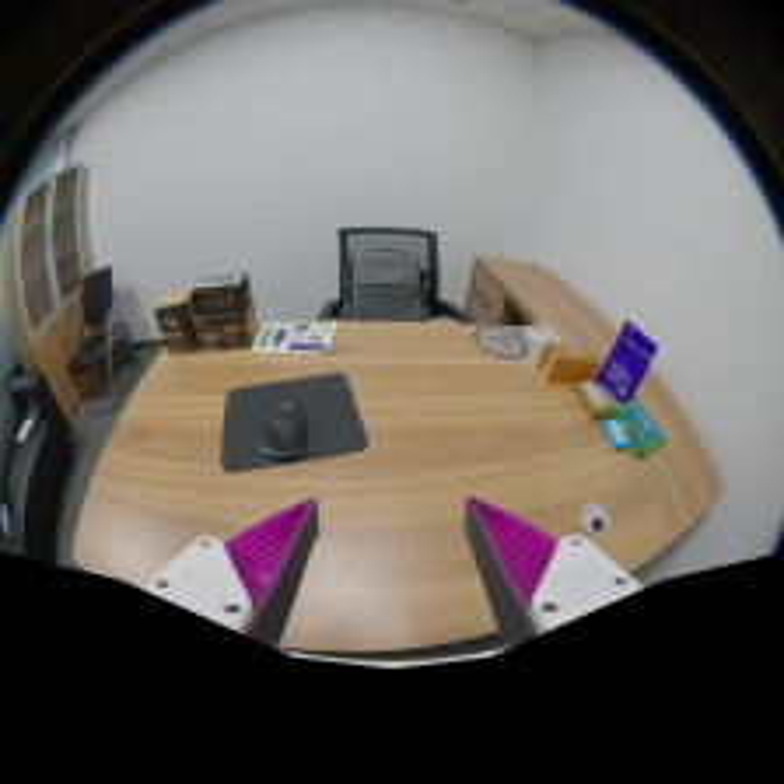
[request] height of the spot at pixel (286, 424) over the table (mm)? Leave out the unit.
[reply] 48
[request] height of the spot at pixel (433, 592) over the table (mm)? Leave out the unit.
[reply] 0
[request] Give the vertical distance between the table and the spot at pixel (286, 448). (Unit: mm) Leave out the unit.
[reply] 28
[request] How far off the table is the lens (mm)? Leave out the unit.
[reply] 410
